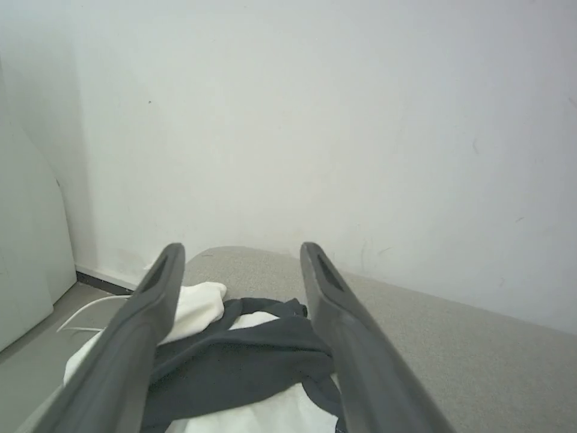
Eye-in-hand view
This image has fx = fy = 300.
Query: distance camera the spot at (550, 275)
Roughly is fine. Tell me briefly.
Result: The spot at (550, 275) sits about 59 cm away.
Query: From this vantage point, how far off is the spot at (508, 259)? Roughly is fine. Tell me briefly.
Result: Somewhere near 60 cm.
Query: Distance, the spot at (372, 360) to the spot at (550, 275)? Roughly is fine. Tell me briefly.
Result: Close to 71 cm.
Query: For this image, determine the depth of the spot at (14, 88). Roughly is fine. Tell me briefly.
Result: It's about 68 cm away.
